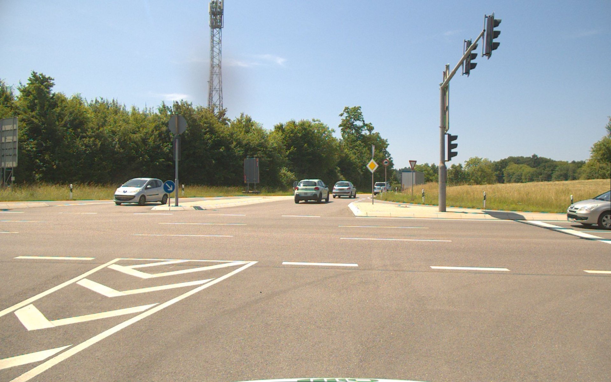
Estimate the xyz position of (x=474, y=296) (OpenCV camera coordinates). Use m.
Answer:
(2.30, 1.45, 7.21)

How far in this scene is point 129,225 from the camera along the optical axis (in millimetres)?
16991

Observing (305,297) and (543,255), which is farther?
(543,255)

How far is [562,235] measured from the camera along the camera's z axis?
15.9m

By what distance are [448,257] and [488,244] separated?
2.69 m

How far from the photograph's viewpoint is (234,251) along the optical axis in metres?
11.6

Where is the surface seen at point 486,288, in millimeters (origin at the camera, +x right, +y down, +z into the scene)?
(2740, 1500, 8025)

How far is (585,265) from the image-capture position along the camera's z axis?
1051 centimetres

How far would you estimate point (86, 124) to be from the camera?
5516cm

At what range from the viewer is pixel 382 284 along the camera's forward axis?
27.1ft

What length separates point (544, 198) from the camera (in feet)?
108

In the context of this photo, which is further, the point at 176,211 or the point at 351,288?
the point at 176,211

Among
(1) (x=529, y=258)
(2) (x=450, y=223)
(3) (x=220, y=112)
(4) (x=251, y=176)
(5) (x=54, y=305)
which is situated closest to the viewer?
(5) (x=54, y=305)

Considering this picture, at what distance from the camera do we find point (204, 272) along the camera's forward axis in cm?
899

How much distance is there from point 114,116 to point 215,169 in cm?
1310

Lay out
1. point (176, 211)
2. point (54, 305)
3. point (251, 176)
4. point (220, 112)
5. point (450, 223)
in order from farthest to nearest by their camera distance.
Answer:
point (220, 112) > point (251, 176) > point (176, 211) > point (450, 223) > point (54, 305)

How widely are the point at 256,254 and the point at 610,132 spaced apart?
82749mm

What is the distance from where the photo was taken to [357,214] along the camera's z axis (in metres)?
22.5

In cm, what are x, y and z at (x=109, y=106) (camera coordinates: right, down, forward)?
(-2416, -934, 6178)

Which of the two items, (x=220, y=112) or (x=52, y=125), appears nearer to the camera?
(x=52, y=125)

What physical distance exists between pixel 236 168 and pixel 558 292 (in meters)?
58.5

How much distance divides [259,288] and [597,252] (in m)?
8.89

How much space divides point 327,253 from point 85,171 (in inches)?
1803
